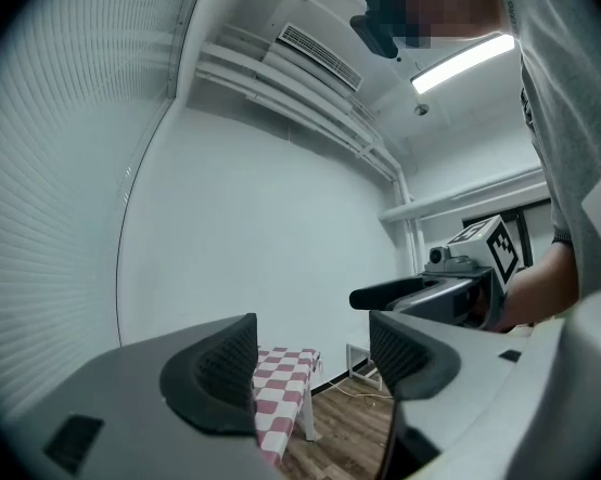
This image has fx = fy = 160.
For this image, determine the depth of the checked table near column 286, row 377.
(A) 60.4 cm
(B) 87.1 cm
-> A
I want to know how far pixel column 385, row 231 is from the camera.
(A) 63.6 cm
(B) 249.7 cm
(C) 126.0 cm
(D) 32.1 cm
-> B
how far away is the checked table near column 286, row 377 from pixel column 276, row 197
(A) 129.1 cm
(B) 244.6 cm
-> A
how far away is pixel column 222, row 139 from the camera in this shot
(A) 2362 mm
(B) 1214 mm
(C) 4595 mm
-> B
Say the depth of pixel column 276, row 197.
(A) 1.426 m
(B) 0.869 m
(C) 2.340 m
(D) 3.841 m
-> A
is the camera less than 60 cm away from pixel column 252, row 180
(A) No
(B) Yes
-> A
